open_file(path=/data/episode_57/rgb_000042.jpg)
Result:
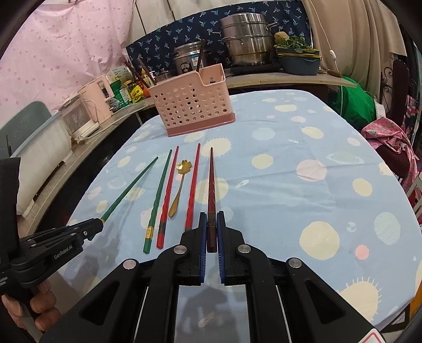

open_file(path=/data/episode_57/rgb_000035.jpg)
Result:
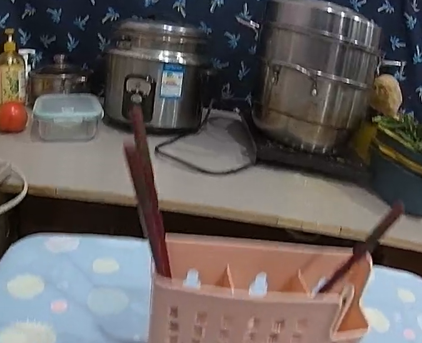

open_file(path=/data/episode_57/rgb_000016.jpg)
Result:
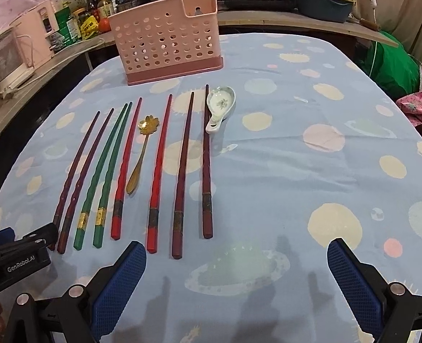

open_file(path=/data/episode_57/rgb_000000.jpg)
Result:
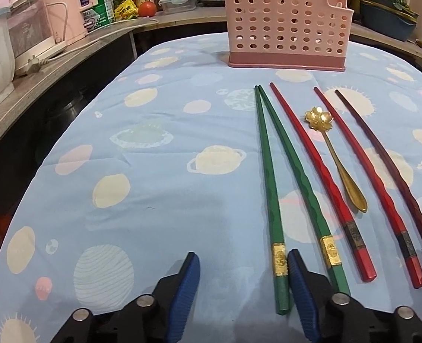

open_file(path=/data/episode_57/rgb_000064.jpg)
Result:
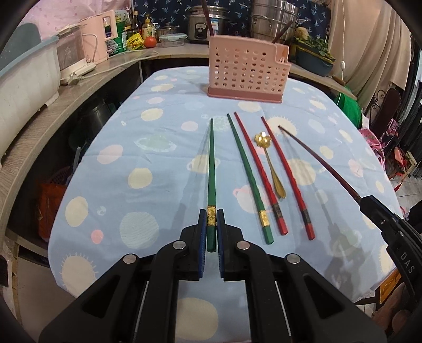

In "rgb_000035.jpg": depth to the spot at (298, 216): 628 millimetres
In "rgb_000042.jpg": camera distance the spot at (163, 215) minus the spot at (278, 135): -70 millimetres
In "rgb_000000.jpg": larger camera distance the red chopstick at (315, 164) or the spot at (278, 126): the spot at (278, 126)
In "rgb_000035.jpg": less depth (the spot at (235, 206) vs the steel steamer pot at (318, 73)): the spot at (235, 206)
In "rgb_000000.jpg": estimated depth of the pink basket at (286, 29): 262 millimetres
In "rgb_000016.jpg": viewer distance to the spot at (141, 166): 235 millimetres
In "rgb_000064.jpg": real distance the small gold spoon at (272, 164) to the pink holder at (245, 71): 211 millimetres
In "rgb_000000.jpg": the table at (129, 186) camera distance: 172 millimetres
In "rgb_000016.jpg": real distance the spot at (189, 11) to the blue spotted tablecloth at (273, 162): 327 millimetres
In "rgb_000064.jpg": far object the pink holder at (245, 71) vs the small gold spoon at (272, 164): the pink holder
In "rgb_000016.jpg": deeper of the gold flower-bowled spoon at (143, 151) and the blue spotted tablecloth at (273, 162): the gold flower-bowled spoon
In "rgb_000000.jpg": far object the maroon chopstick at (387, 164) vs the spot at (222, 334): the maroon chopstick at (387, 164)
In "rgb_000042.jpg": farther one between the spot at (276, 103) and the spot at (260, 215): the spot at (276, 103)
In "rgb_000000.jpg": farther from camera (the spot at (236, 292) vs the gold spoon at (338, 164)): the gold spoon at (338, 164)
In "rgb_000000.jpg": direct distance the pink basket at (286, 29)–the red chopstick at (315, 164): 219 millimetres
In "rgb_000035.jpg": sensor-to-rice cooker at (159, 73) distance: 816 millimetres
